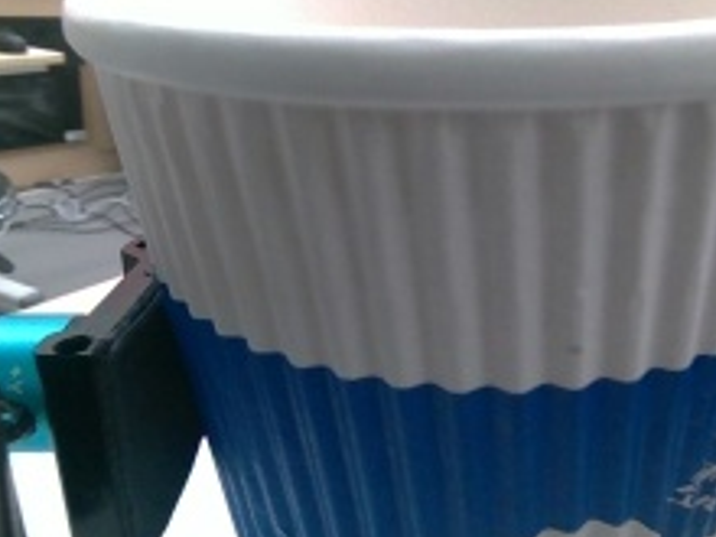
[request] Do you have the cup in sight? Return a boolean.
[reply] true
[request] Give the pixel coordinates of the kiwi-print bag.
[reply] I can't find the kiwi-print bag in this picture.
